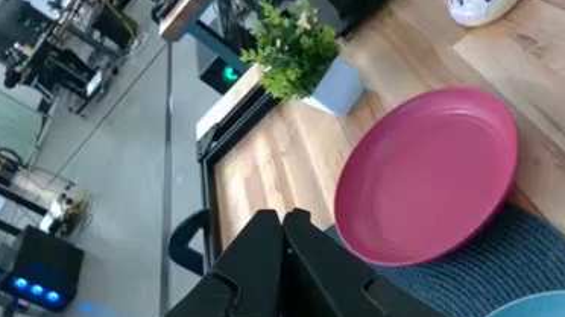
Does pixel x=94, y=179 fall at a range of less than 2.8 m from the camera? No.
How far are pixel x=104, y=175 and pixel x=72, y=288 from each other, in m? 1.31
Could you figure out which of pixel x=438, y=85 and pixel x=72, y=288 is farther away? pixel x=72, y=288
Nearer to camera: pixel x=383, y=257, or pixel x=181, y=69? pixel x=383, y=257
In this photo, does pixel x=374, y=226 lie less than 0.8 m from the point the shot was taken from? Yes.
how far away is pixel x=104, y=175 from the camera in this shot
In m, please. 4.56
